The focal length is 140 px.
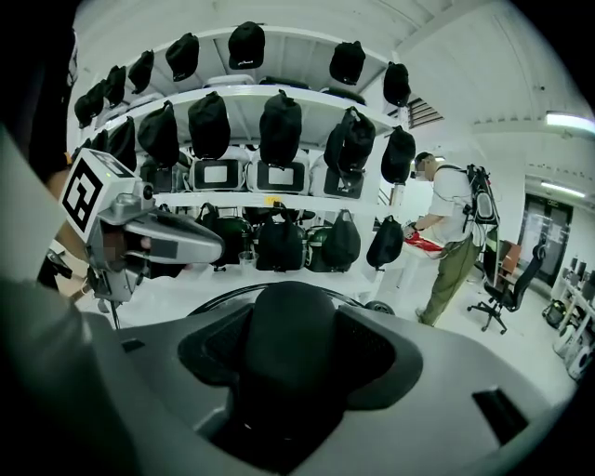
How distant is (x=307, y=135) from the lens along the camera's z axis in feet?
2.576

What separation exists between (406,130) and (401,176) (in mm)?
244

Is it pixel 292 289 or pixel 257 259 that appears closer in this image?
pixel 292 289

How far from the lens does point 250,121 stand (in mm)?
607

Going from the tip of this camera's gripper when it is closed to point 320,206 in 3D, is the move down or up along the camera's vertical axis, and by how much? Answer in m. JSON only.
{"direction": "up", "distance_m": 0.168}

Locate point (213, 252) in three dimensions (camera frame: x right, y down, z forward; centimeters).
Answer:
(-9.1, 1.7, 14.2)

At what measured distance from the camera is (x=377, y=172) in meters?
0.746

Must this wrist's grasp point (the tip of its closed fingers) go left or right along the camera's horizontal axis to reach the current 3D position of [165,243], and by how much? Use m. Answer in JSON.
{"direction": "left", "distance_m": 0.115}

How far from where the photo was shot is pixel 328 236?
552mm

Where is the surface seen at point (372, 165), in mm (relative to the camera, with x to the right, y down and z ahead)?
(459, -426, 729)

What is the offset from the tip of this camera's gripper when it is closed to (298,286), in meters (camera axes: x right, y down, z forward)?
(0.010, -0.011, 0.007)

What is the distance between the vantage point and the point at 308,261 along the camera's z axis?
794 mm

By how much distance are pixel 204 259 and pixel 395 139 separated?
2.358 ft

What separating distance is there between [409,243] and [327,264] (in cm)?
92.8

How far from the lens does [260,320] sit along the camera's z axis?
91mm

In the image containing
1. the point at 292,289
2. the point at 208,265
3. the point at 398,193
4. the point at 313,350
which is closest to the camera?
the point at 313,350

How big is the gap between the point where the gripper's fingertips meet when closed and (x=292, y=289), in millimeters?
11

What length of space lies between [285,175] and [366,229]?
76.4 cm

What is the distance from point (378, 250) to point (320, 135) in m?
0.756

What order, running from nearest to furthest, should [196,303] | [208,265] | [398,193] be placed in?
[196,303] < [398,193] < [208,265]

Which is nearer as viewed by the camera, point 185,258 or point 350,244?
point 185,258

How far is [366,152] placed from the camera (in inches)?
16.48

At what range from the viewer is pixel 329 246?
20.99 inches

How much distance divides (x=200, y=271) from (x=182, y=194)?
40.8 centimetres

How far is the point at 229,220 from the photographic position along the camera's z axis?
0.727 metres

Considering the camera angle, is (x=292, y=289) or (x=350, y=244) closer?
(x=292, y=289)

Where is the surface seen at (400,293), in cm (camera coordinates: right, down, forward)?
(92.2, 50.1, 102.2)
